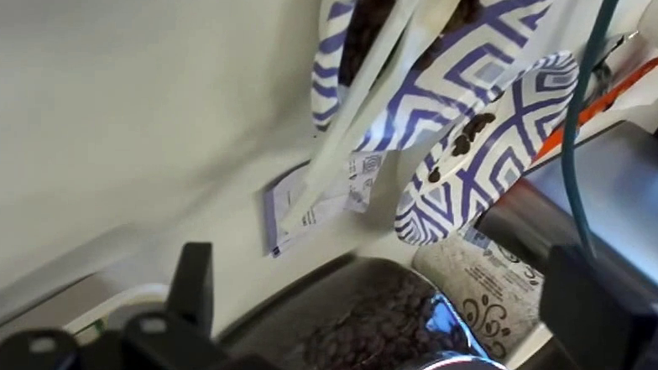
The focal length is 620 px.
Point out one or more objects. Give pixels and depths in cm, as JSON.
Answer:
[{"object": "fuller patterned bowl", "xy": [466, 87], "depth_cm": 32.1}, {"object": "small packet", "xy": [362, 184], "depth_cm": 35.5}, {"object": "spoon", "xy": [415, 47], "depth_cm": 28.2}]

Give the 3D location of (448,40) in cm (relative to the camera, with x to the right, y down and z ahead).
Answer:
(5.9, -7.3, 32.2)

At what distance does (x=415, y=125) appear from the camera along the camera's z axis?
30.9cm

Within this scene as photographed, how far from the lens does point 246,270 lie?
1.199 ft

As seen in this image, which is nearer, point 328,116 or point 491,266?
point 328,116

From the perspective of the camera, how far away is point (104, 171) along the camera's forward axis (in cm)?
23.7

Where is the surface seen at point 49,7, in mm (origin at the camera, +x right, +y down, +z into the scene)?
(-84, -54, 179)

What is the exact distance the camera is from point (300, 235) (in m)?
0.371

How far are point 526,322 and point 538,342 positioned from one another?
36 mm

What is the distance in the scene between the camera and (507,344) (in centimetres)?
48.6

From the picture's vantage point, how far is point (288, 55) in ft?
0.872

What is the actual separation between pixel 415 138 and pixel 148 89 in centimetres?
13.9

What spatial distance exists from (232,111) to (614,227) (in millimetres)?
428

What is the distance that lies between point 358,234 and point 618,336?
1.005ft

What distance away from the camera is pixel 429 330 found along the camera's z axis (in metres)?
0.376

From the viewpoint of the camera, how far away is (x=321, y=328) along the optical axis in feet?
1.219

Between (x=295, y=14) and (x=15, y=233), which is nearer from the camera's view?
(x=15, y=233)

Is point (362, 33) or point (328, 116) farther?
point (362, 33)
